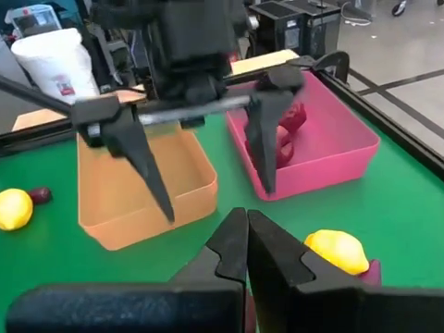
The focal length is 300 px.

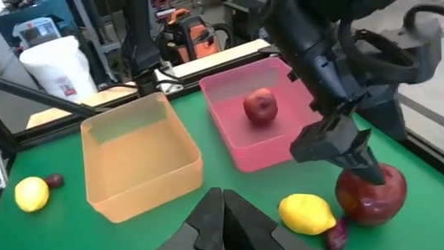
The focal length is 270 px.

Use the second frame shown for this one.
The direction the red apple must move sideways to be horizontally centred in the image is left.
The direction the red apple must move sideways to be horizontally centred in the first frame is left.
